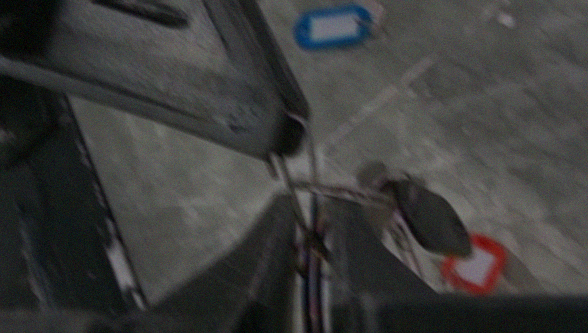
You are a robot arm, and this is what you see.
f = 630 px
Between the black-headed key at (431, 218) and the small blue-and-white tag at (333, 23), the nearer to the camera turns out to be the black-headed key.
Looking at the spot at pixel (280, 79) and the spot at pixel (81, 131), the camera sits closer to the spot at pixel (280, 79).
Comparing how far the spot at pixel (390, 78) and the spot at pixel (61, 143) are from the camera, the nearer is the spot at pixel (390, 78).
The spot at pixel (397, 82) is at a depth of 32.6 centimetres.
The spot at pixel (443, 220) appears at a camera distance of 18.6 centimetres.
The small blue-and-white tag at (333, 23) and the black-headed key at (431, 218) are 19.4 centimetres apart.
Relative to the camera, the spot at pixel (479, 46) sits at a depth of 30.8 centimetres.
